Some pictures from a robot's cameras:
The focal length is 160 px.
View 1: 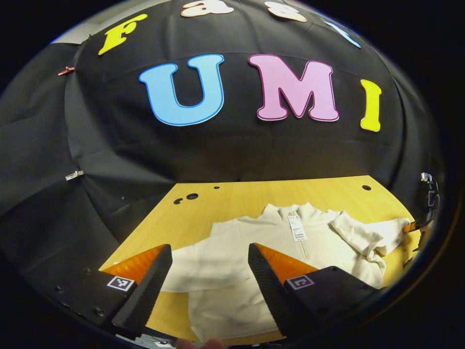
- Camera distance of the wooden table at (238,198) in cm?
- The depth is 58.1 cm.
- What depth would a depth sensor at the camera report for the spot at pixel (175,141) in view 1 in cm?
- Roughly 58.4 cm.
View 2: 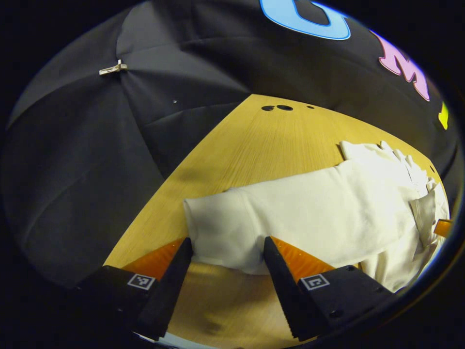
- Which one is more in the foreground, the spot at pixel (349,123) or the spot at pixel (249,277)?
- The spot at pixel (249,277) is closer.
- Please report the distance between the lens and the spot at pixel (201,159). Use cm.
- 25.1 cm.
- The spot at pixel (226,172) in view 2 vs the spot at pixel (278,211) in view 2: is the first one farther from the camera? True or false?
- True
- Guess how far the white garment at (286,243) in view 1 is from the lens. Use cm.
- Roughly 34.3 cm from the viewpoint.
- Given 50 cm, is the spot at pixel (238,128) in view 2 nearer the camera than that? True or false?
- True
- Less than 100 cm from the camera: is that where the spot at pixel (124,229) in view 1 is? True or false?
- True
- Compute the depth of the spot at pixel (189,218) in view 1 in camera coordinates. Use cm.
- Estimated at 50.0 cm.
